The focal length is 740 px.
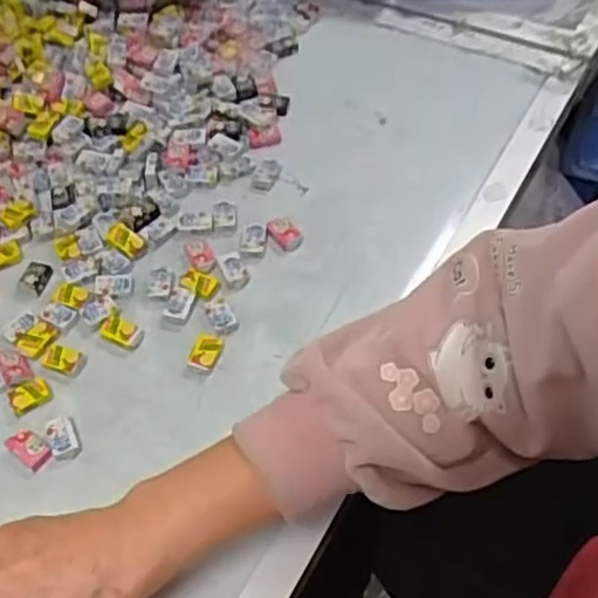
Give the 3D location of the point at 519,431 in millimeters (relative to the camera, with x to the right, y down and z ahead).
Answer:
(103, 63, 355)

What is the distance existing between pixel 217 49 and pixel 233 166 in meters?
0.140

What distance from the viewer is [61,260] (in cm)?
53.7

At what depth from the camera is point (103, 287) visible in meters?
0.522

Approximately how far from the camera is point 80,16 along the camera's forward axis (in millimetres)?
669

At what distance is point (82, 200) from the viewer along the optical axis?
0.565m

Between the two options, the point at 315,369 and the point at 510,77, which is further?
the point at 510,77

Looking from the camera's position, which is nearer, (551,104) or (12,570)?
(12,570)

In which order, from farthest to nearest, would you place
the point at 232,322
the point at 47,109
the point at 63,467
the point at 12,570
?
the point at 47,109, the point at 232,322, the point at 63,467, the point at 12,570

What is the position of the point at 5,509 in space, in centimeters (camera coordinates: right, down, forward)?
(-17.9, 12.8, 42.7)

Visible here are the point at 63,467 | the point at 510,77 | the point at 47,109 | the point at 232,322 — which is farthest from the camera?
the point at 510,77

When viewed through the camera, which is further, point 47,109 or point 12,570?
point 47,109

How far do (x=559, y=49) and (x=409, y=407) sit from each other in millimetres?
461

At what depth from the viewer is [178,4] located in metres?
0.689

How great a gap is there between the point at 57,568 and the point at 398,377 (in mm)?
185

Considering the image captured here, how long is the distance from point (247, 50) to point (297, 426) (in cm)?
42.9

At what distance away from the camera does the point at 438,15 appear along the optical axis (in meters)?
0.720

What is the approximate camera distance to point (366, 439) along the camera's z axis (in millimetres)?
336

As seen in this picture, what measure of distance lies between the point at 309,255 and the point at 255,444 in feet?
0.719

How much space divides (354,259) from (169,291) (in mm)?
137

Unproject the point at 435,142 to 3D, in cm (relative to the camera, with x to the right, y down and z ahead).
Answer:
(11.0, -12.5, 63.5)

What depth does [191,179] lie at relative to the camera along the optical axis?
588 millimetres

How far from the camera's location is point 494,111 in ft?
2.147
